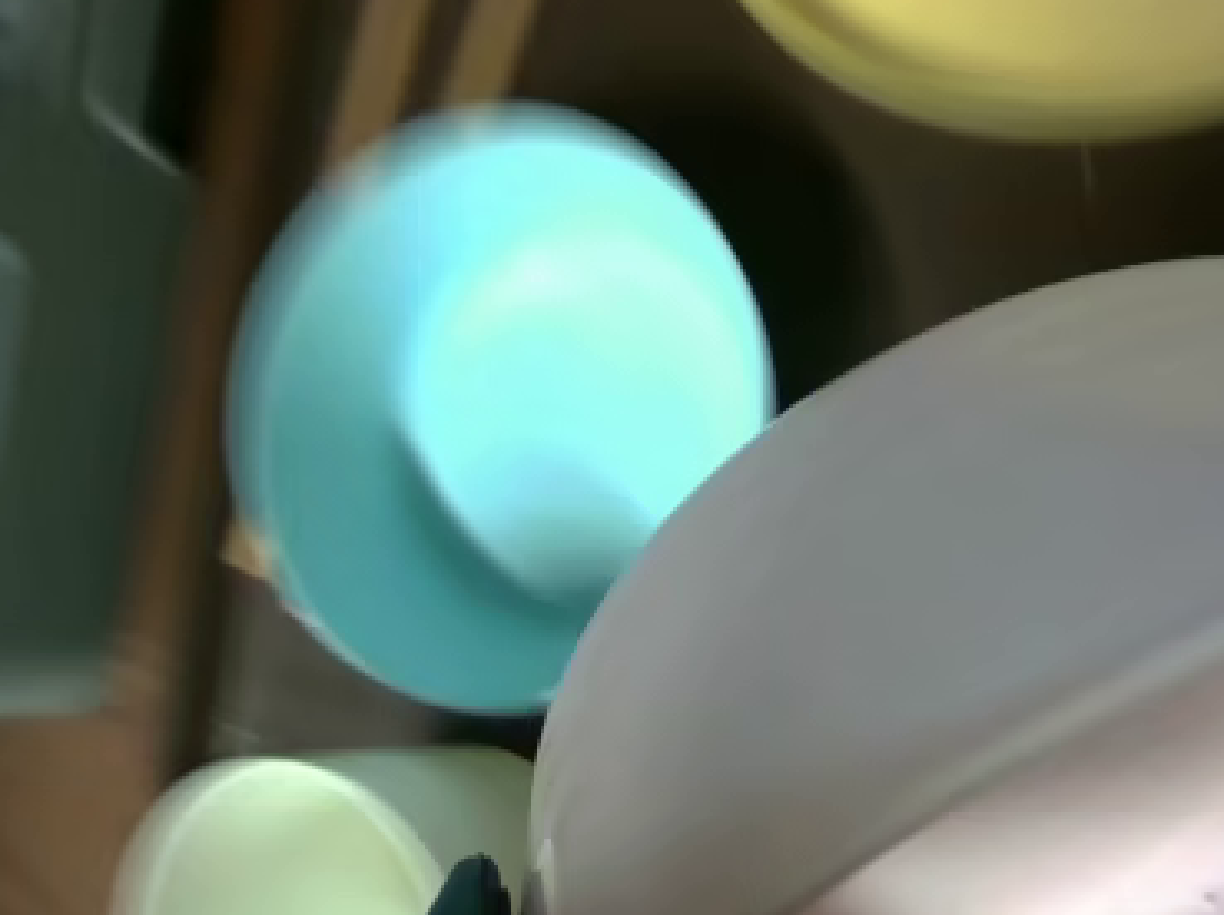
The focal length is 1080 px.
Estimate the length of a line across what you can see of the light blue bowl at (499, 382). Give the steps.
Physical size ≈ 11.7 cm
Edge pixels: (301, 612), (655, 160)
Apparent size = √((655 − 301)² + (612 − 160)²) = 574 px
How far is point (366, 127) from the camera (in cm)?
28.4
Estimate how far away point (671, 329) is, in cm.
24.5
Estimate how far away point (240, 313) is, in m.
0.305
